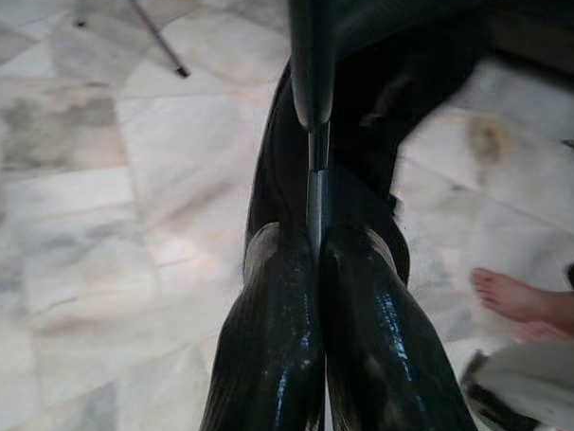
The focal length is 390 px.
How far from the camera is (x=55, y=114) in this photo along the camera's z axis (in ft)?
3.32

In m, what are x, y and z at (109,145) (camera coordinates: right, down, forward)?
(-0.456, -0.180, 0.975)

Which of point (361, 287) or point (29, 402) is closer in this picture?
point (361, 287)

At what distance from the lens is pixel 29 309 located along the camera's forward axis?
808 millimetres

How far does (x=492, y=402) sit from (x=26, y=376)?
0.82 m

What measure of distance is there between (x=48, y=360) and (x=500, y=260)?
3.362 ft

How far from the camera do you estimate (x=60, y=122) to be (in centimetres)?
100.0

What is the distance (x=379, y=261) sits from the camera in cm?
6.9

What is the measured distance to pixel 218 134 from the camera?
1.01 meters

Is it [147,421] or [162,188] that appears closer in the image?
[147,421]

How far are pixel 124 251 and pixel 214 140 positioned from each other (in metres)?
0.36

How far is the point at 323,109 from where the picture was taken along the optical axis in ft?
0.27

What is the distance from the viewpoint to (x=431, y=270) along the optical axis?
35.62 inches

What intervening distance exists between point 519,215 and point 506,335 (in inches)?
12.09

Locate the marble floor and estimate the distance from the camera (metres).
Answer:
(94, 206), 0.905 metres

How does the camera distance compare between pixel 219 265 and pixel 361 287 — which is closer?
pixel 361 287

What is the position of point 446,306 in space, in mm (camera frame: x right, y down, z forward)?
(368, 209, 878)

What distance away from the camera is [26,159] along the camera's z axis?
94.9 centimetres
